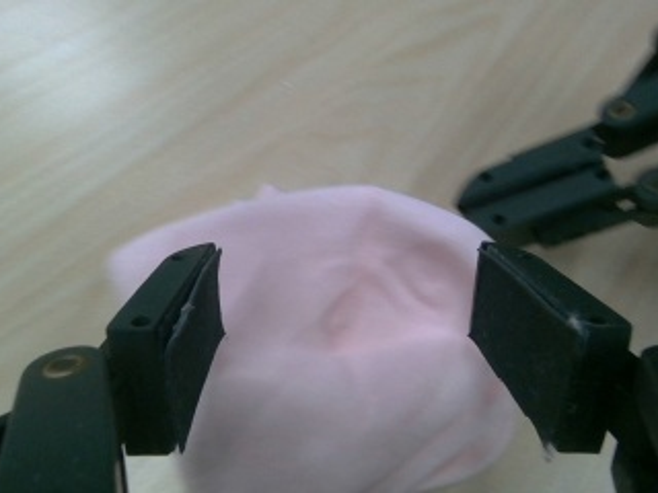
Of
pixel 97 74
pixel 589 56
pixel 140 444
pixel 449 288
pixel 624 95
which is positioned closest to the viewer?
pixel 140 444

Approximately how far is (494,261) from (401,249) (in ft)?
0.072

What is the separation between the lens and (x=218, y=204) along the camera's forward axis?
0.519 feet

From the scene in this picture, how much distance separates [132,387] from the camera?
0.066 meters

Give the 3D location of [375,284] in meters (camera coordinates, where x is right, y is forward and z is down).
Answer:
(0.010, 0.103, 0.009)

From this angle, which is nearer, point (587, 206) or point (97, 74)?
point (587, 206)

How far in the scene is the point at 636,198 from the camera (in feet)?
0.382

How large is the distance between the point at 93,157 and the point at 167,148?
0.027 meters

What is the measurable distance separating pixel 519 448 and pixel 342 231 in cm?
8.6

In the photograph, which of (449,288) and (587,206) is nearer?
(449,288)

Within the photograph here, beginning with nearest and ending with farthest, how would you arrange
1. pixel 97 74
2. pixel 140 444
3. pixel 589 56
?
pixel 140 444
pixel 97 74
pixel 589 56

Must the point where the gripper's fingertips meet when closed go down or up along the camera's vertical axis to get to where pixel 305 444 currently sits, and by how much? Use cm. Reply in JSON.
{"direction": "down", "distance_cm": 4.2}

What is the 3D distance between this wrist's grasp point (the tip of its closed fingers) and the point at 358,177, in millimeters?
65

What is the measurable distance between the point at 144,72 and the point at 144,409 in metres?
0.161

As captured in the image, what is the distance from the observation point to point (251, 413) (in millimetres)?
106

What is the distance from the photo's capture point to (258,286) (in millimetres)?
100

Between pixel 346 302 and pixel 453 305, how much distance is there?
24mm

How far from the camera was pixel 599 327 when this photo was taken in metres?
0.065

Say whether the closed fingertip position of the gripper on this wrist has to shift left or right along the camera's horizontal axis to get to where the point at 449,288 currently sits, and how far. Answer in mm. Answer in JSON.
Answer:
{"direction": "right", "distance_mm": 23}

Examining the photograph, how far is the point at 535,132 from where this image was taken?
189 mm

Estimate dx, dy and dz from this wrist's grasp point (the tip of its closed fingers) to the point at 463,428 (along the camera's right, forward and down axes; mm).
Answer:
(32, 4, 40)

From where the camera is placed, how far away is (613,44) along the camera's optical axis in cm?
22.2

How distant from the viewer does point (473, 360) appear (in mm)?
103

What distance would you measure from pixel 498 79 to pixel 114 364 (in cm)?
19.7

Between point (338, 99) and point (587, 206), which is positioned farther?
point (338, 99)

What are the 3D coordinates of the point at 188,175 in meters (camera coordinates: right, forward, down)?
(-0.052, 0.162, -0.026)

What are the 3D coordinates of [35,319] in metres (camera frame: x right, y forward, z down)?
(-0.091, 0.133, 0.023)
